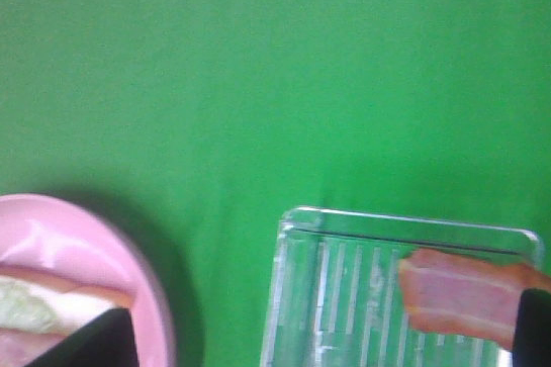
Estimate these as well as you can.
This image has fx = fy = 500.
Input: Is the gap between the fingertips and the plate at column 47, row 233 smaller than 50 centimeters?
Output: Yes
